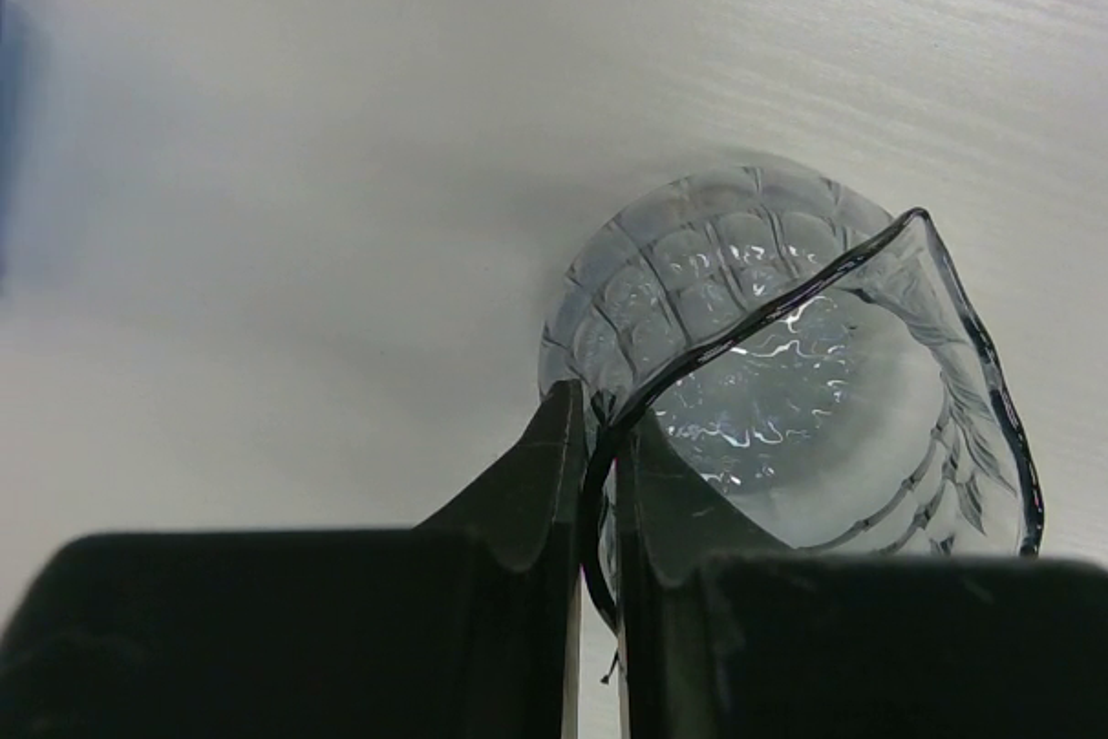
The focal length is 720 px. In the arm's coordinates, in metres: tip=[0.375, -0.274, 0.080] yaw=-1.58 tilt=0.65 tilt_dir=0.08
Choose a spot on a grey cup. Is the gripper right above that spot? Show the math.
Grey cup: pixel (768, 352)
Going straight down, the gripper lands at: (610, 359)
Error right in the image: about 0.041 m
Error up in the image: about 0.001 m
Image right, in the arm's axes = (cos(yaw), sin(yaw)) = (cos(-1.58), sin(-1.58)) = (-0.009, -1.000)
Image up, in the arm's axes = (-sin(yaw), cos(yaw)) = (1.000, -0.009)
Move = error right * image right + error up * image up = 0.041 * (-0.009, -1.000) + 0.001 * (1.000, -0.009) = (0.001, -0.041) m
Goal = tip + move = (0.375, -0.274) + (0.001, -0.041) = (0.376, -0.315) m
Distance to move = sqrt(0.001^2 + (-0.041)^2) = 0.041 m
Lined up (within 0.02 m)? 0.041 >= 0.02, so no
